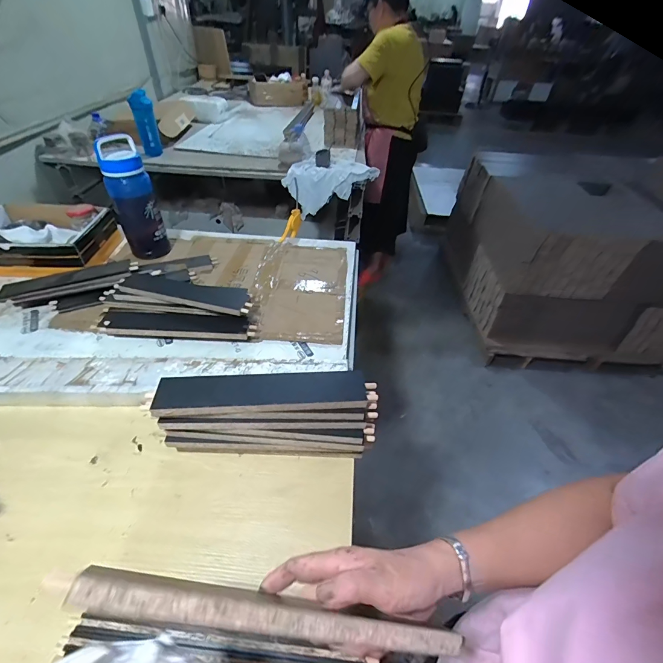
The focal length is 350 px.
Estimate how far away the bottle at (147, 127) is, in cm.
149.2
